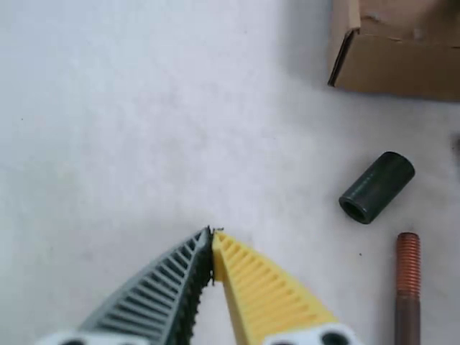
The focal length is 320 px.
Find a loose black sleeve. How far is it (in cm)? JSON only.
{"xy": [377, 187], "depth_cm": 14.9}
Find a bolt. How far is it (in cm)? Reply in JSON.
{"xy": [407, 281], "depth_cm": 14.2}
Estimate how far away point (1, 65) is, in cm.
21.3
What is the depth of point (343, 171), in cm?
16.9
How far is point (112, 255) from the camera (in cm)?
16.2
